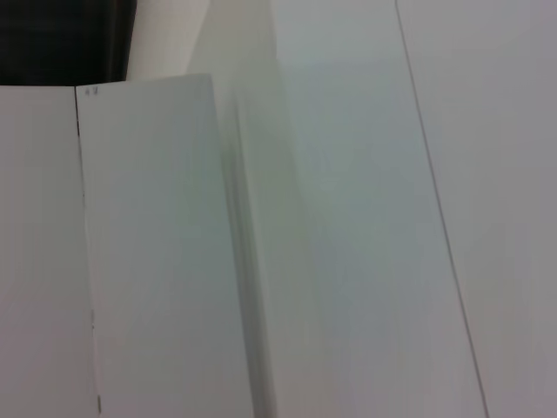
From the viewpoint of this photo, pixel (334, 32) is 0.791 m away.
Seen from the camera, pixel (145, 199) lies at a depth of 1.264 m.
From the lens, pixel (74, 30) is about 3.313 m away.
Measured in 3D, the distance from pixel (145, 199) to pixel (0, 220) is 0.311 m.
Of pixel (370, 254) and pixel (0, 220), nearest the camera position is pixel (370, 254).
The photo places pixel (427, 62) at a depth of 0.577 m.
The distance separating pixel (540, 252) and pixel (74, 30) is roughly 3.446 m.
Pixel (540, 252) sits 0.445 m from the camera.
